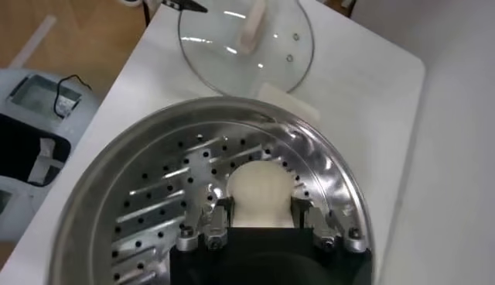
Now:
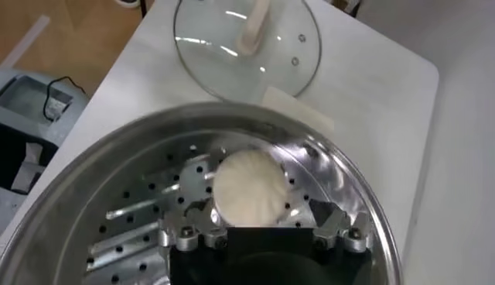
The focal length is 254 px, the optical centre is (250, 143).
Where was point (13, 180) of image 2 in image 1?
[29, 174]
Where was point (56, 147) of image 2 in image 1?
[68, 142]
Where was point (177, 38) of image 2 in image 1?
[181, 38]
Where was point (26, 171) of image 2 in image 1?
[41, 165]
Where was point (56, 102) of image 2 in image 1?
[65, 100]
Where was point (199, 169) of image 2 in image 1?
[206, 154]
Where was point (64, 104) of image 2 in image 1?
[73, 102]
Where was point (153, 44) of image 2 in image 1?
[160, 44]
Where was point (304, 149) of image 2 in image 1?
[295, 137]
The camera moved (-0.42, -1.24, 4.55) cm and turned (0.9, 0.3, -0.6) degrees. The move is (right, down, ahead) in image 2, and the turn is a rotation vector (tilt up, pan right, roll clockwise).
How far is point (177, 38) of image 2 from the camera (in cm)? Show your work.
In image 1: (181, 38)
Lens distortion: small
With the camera's turn undone = (181, 38) rotated by (-0.9, -0.3, 0.6) degrees = (181, 42)
Disparity in x = 181 − 177 = 4 px, too small to triangulate
Depth by eye ≈ 45.9 cm
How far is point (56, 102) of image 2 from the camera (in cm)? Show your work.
In image 1: (65, 100)
Lens distortion: small
With the camera's turn undone = (65, 100) rotated by (-0.9, -0.3, 0.6) degrees = (64, 102)
Disparity in x = 64 − 56 = 8 px, too small to triangulate
Depth by eye ≈ 90.3 cm
